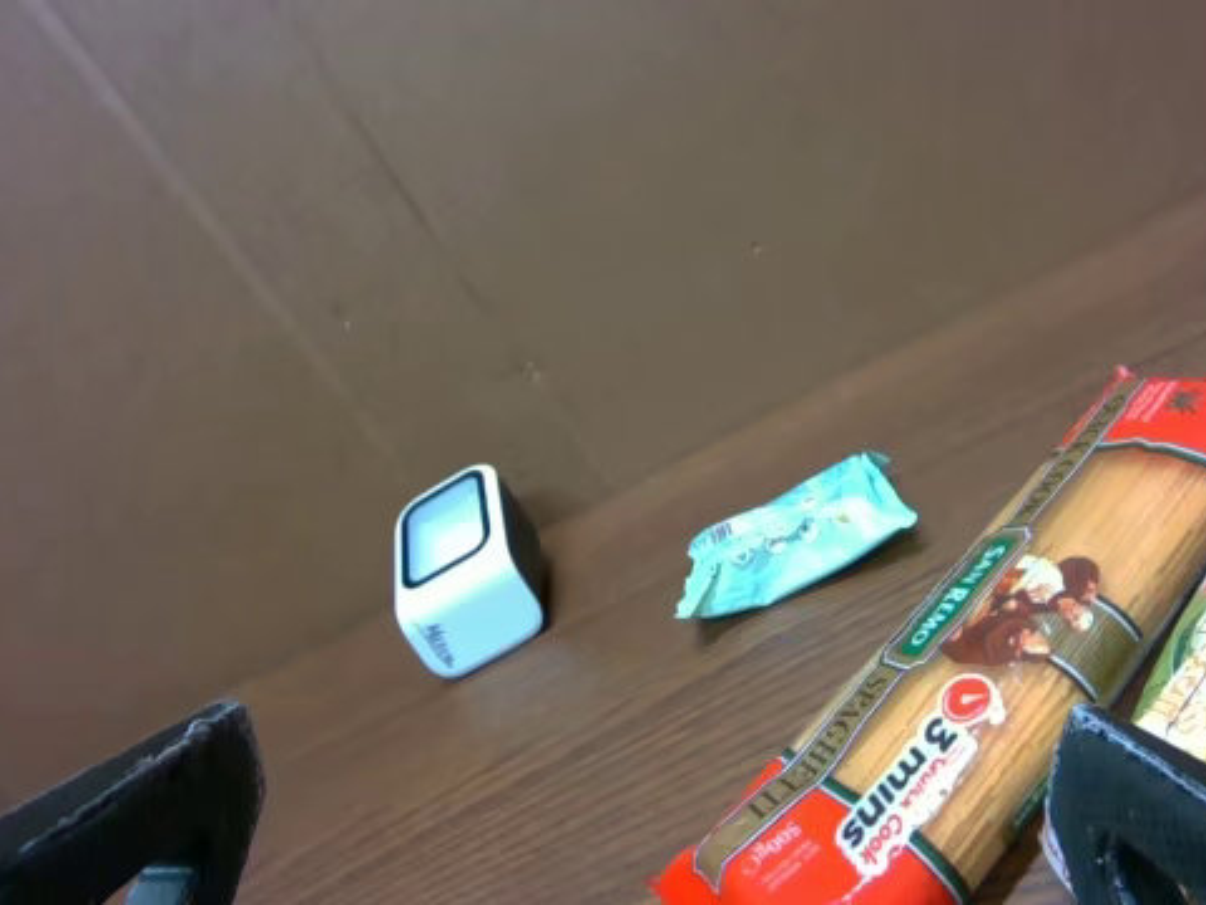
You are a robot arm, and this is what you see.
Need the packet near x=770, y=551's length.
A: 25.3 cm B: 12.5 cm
B
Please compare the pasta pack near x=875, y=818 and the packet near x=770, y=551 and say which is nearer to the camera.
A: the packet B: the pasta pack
B
